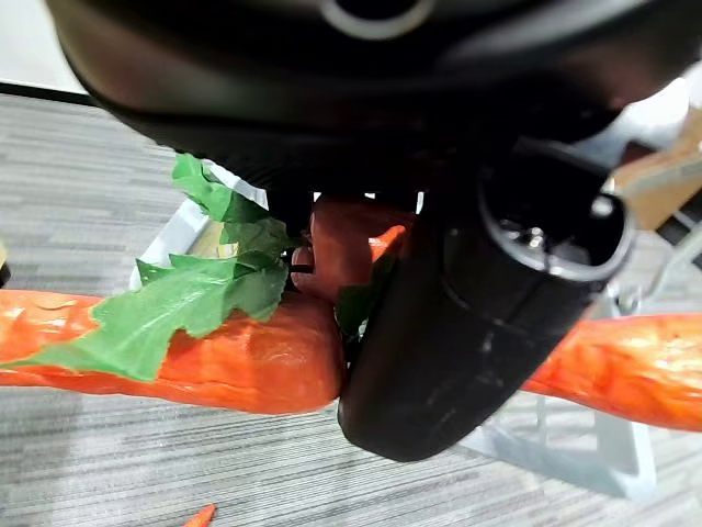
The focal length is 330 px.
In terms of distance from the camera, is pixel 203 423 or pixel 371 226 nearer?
pixel 371 226

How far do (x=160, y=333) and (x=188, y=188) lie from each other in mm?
50

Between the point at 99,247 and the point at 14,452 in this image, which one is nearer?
the point at 14,452

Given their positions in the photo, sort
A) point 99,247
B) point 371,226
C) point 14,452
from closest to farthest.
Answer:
point 371,226
point 14,452
point 99,247

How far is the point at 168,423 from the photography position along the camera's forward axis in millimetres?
619

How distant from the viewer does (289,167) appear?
0.06 m

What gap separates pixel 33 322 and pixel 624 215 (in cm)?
13.8

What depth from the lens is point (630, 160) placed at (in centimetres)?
5.2

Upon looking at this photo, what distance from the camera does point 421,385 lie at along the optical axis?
2.57 inches

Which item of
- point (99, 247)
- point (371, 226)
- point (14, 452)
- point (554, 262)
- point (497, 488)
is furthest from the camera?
point (99, 247)

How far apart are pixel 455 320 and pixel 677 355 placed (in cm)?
10.2

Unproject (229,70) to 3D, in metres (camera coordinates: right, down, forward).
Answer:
(-0.018, -0.027, 0.043)

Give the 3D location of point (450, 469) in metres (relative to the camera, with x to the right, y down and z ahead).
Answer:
(0.179, 0.410, 0.714)

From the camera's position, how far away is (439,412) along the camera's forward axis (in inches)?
2.71

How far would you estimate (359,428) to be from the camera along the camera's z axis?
79 mm

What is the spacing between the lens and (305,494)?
60.8 centimetres

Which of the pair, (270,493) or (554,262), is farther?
(270,493)

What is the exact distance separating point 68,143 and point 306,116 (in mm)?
1457

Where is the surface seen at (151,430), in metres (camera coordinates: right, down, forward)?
(-0.388, 0.278, 0.604)

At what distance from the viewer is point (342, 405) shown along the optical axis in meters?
0.08

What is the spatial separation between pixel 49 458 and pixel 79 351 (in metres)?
0.69

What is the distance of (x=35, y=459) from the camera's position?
0.53 metres

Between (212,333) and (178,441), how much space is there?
662 millimetres
